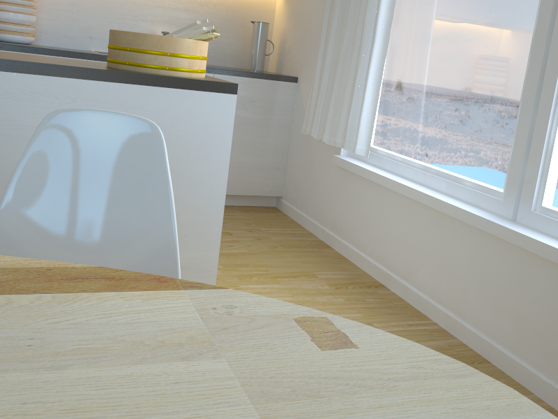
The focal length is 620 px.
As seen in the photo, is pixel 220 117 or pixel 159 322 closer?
pixel 159 322

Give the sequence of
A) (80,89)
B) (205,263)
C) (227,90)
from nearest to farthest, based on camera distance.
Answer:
(80,89)
(227,90)
(205,263)

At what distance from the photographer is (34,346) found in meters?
0.66

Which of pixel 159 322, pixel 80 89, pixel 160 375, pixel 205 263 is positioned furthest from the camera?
pixel 205 263

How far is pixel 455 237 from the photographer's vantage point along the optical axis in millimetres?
2677

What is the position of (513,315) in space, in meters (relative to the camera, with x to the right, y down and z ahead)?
(0.88, 0.40, 2.37)

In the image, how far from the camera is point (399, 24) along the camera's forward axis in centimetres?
325

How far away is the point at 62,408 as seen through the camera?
56 cm

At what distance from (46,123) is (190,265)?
110cm

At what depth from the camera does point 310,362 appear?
710mm

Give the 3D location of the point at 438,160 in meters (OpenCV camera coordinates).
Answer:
(0.76, -0.23, 2.93)

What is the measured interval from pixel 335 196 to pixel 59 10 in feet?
7.38

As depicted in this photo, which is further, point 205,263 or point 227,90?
point 205,263

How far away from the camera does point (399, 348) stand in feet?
2.54

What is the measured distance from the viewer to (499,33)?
8.41ft

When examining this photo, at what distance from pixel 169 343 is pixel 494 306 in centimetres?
201

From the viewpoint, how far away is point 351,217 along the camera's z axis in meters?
3.50

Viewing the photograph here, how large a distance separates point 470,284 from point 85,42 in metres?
3.04

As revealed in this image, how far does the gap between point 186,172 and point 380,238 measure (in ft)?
4.41

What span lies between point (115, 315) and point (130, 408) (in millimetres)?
199

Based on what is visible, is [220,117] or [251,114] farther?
[251,114]

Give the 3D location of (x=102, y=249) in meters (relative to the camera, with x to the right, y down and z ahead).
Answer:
(-0.38, 0.09, 1.34)

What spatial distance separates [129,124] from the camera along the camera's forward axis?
1335 mm
